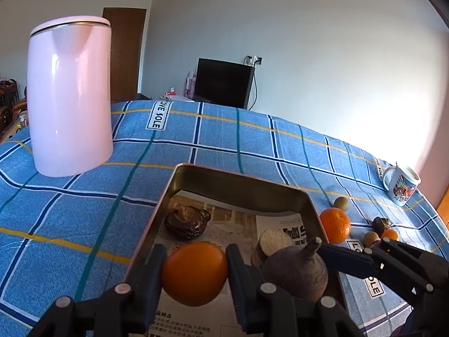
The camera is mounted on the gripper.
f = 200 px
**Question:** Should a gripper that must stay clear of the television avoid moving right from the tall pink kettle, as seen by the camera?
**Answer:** Yes.

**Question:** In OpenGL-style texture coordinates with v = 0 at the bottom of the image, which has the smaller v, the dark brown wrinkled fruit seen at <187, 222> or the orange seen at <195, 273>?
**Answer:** The orange.

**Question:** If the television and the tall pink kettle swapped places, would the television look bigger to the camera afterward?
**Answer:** Yes.

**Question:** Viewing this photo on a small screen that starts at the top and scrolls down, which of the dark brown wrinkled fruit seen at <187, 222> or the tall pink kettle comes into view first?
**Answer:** The tall pink kettle.

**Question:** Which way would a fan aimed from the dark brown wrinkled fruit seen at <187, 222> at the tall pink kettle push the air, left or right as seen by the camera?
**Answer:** Left.

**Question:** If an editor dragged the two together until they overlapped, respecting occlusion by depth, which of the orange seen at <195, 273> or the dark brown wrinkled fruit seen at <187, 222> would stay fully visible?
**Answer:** The orange.

